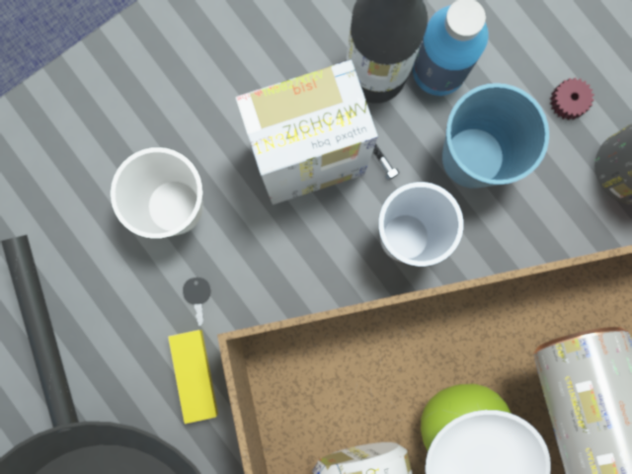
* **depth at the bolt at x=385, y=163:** 727 mm
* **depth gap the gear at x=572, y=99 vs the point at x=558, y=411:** 161 mm
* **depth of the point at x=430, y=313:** 721 mm
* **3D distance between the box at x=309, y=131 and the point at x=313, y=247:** 175 mm
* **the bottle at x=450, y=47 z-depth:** 639 mm
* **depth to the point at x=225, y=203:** 733 mm
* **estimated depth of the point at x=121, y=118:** 741 mm
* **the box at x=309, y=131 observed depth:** 578 mm
